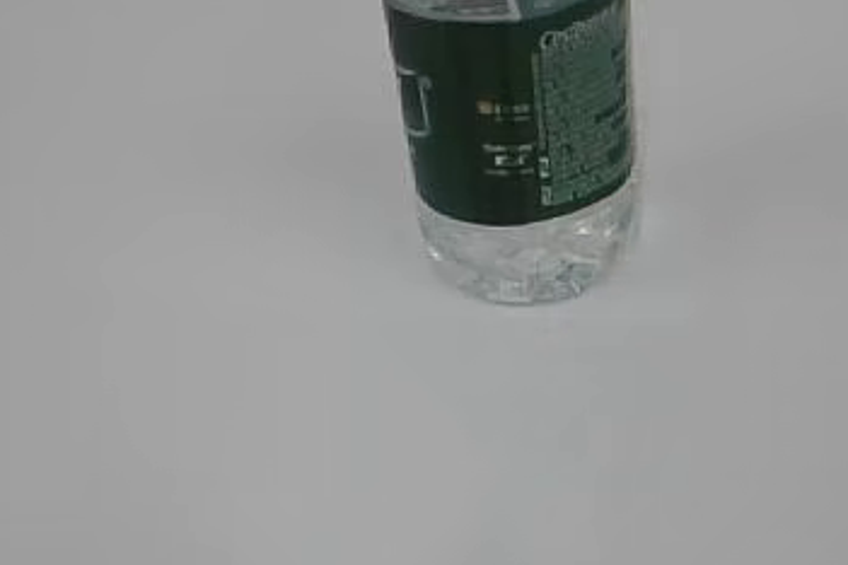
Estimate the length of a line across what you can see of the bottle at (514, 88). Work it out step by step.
Actual size ≈ 5.6 cm
Endpoints: (399, 92), (631, 84)
Apparent size = √((631 − 399)² + (92 − 84)²) = 232 px
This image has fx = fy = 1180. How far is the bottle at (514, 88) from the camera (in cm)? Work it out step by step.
Distance from the camera = focal length × actual size ÷ apparent size = 1180 × 5.6 ÷ 232 = 28.5 cm
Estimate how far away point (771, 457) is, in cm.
26.9
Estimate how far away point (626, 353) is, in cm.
30.0
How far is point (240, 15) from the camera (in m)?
0.46
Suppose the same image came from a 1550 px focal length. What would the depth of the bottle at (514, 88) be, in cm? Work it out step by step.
Distance from the camera = focal length × actual size ÷ apparent size = 1550 × 5.6 ÷ 232 = 37.4 cm
